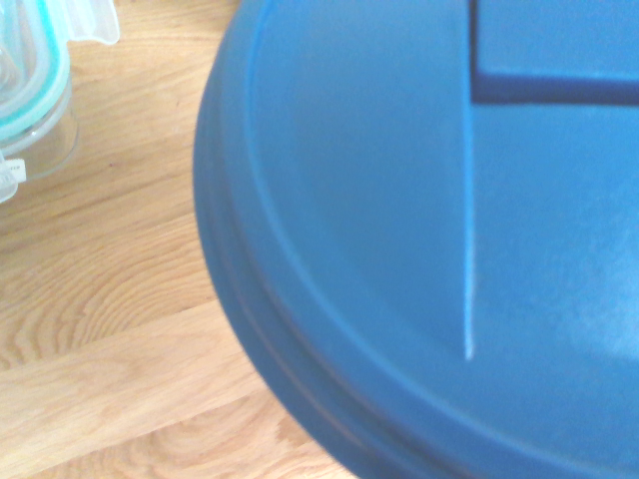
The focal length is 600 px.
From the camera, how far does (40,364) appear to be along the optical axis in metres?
0.323

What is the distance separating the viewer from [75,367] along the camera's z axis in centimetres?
32.3

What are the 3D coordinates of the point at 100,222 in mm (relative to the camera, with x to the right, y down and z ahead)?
(-127, -7, 352)

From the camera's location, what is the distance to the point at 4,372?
319 mm

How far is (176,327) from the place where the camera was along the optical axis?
1.093 ft

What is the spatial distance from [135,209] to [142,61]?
101 millimetres

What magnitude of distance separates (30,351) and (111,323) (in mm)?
43

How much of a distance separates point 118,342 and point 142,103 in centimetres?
14.9

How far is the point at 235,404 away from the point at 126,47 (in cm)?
23.6

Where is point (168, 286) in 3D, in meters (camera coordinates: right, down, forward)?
(-0.086, 0.030, 0.341)

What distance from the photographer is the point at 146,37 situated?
1.299 ft

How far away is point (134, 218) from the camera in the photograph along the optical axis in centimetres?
35.3

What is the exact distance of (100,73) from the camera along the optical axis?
0.385 metres

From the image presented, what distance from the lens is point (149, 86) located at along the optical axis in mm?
383

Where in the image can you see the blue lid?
(399, 199)
